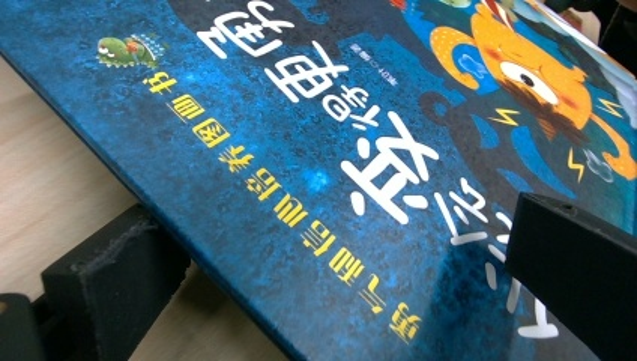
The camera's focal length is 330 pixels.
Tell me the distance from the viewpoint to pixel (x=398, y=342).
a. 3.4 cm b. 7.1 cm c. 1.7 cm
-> b
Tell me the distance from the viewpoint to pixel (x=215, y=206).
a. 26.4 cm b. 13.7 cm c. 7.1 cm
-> c
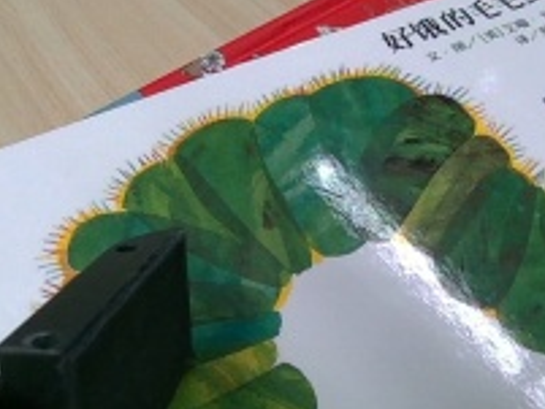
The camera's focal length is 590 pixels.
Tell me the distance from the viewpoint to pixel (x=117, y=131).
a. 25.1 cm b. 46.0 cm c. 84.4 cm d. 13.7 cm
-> d
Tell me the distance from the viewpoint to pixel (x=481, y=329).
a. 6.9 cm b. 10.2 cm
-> b
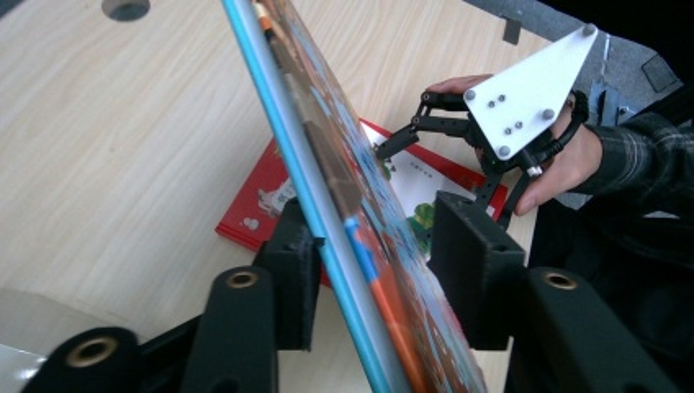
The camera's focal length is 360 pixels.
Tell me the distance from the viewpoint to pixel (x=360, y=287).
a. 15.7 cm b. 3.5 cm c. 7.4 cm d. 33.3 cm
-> c
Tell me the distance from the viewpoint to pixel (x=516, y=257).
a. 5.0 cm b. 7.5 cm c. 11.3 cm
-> b
